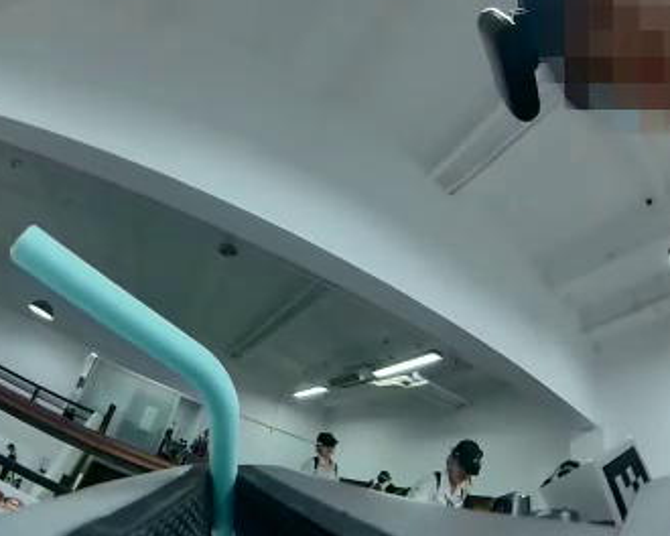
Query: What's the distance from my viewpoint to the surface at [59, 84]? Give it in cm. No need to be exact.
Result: 124 cm.
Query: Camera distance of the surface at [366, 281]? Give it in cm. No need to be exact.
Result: 170 cm.
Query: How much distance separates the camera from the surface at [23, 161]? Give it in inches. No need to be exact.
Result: 91 in.
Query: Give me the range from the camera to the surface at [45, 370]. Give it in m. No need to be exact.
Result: 3.63 m.
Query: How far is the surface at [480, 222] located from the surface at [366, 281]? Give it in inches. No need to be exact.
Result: 62 in.
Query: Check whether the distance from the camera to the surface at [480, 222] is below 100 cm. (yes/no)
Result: No.
